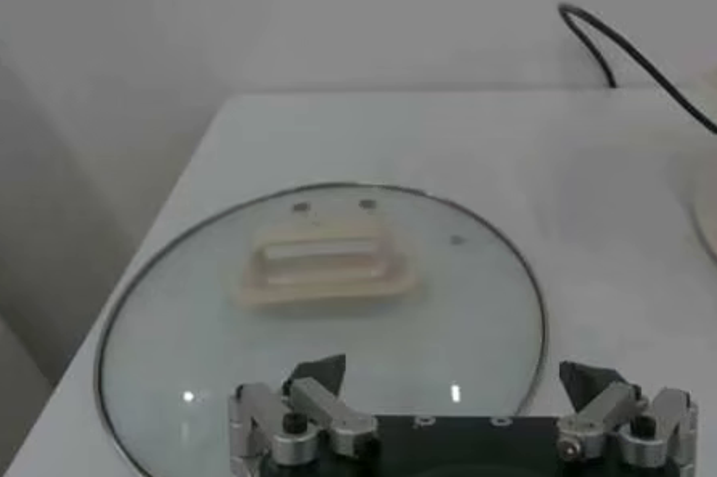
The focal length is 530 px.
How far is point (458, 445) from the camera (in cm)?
15.0
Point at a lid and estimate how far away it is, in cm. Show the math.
Position in the image: (360, 270)
Endpoints: (103, 423), (517, 250)
Size in pixels = √((517 − 103)² + (423 − 250)²) = 449 px
True size ≈ 28.2 cm
Depth = focal length × true size ÷ size in pixels = 530 × 28.2 ÷ 449 = 33.3 cm
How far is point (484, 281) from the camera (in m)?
0.370
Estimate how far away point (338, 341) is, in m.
0.327
